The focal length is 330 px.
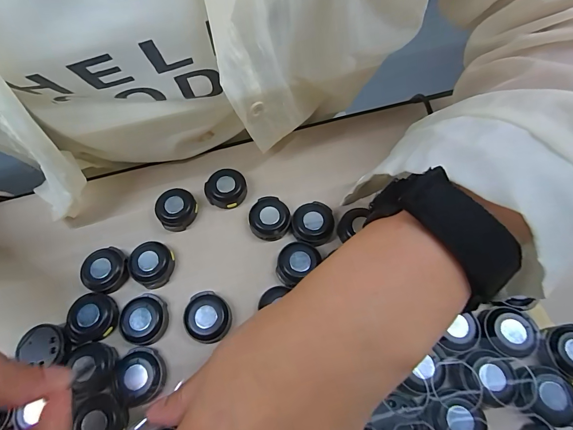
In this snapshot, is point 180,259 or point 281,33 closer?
point 281,33

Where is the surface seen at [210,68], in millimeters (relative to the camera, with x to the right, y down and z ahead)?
(-47, -89, 198)

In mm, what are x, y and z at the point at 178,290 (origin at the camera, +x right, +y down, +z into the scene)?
(-74, 51, 220)

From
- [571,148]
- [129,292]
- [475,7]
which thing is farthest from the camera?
[129,292]

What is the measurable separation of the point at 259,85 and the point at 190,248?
120 mm

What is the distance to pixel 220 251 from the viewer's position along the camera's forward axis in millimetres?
235

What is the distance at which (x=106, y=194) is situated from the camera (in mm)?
246

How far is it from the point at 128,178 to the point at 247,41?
0.474 feet

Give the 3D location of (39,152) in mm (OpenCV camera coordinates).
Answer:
(-139, -35, 175)

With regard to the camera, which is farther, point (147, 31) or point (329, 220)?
point (329, 220)

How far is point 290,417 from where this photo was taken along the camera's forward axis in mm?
122

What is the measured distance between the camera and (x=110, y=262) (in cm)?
21.4

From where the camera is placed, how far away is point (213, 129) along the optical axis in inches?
10.00

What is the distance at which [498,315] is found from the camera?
0.684 feet

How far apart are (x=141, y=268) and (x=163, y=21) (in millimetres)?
147

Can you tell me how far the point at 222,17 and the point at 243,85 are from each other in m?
0.046

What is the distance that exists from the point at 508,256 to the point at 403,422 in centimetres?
11.1

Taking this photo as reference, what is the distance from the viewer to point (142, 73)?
184 mm

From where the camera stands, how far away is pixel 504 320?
8.17 inches

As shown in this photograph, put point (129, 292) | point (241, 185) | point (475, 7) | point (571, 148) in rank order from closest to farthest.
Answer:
point (571, 148) < point (475, 7) < point (129, 292) < point (241, 185)

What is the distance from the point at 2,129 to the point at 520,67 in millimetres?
268

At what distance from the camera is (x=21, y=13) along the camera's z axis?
0.436 feet

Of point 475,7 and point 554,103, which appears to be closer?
point 554,103
